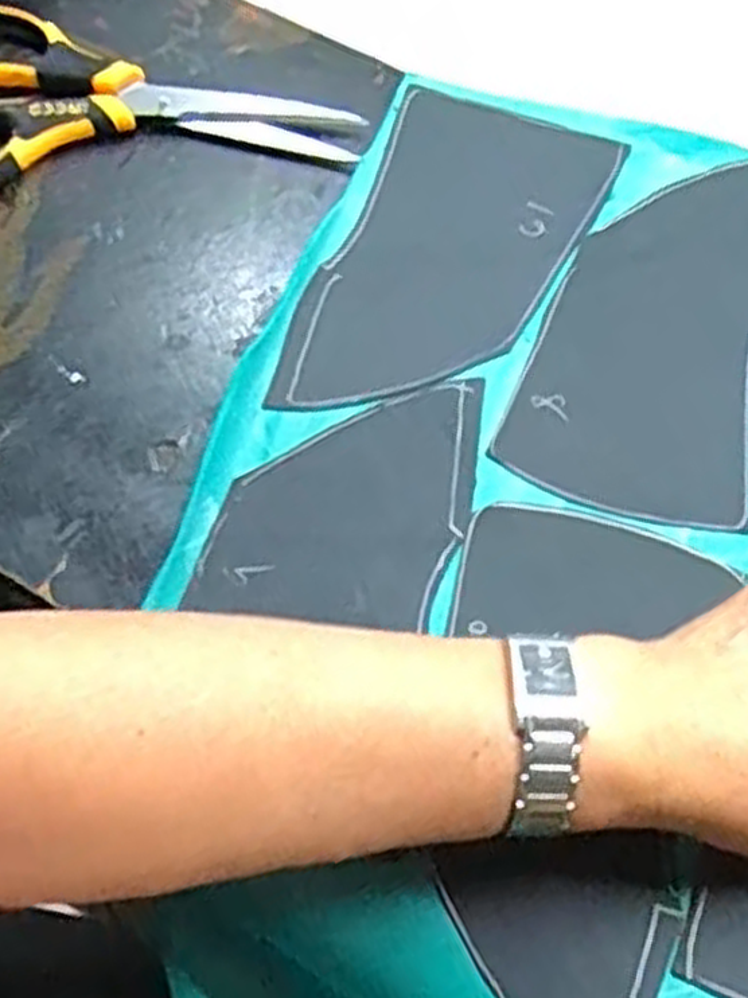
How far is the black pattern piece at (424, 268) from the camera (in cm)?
40.9
